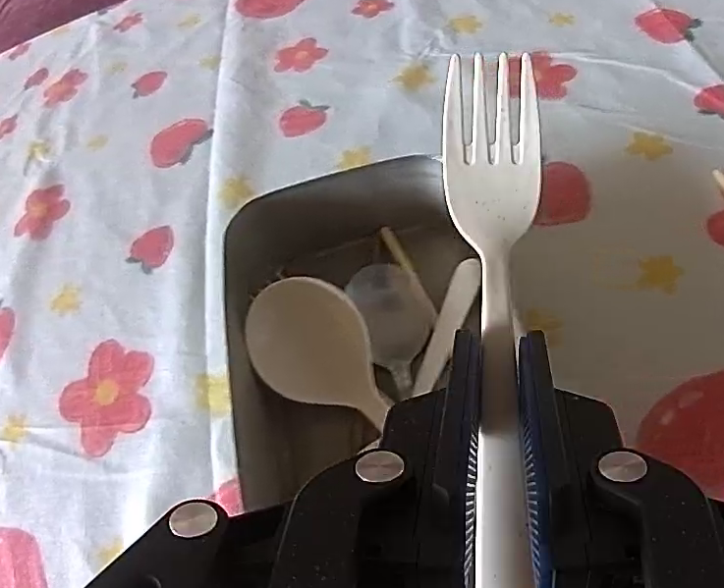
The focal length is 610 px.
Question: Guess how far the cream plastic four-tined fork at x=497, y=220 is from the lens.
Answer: 14.2 centimeters

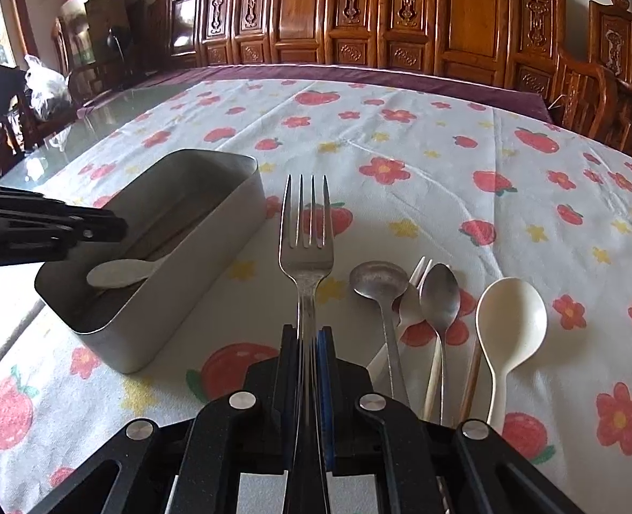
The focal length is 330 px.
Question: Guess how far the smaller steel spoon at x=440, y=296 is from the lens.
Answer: 20.8 centimeters

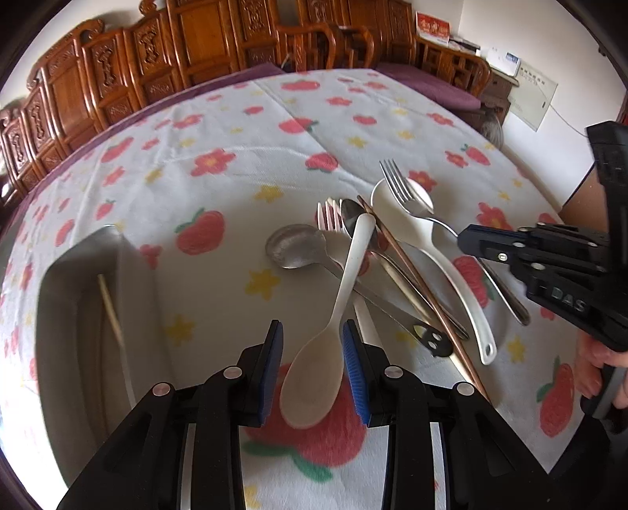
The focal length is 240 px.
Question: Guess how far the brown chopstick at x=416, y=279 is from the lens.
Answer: 16.9 centimeters

